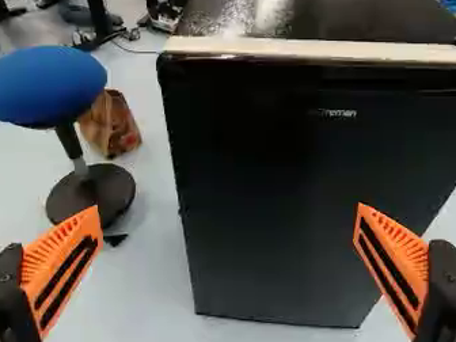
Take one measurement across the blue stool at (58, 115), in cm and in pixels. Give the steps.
Real size ≈ 58.6 cm
Endpoints: (18, 50), (120, 214)
Size in the image = √((120 - 18)² + (214 - 50)²) = 193 px
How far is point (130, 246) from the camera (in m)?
1.099
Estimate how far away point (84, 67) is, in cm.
82.6
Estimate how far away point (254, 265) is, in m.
0.715
